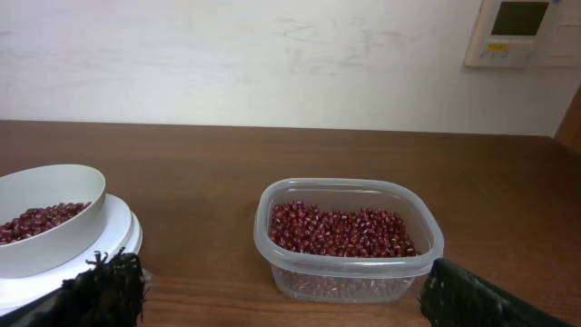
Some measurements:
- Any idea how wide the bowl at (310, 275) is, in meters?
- 0.157 meters.
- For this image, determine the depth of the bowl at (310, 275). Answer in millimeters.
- 240 millimeters.
